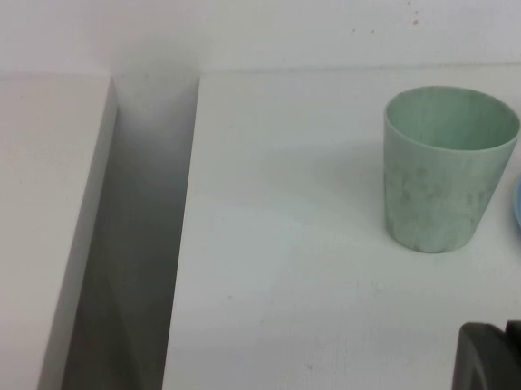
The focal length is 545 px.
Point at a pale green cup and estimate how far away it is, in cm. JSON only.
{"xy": [447, 165], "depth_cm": 30.9}
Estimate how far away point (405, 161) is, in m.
0.324
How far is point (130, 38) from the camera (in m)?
0.583
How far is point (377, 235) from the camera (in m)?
0.389
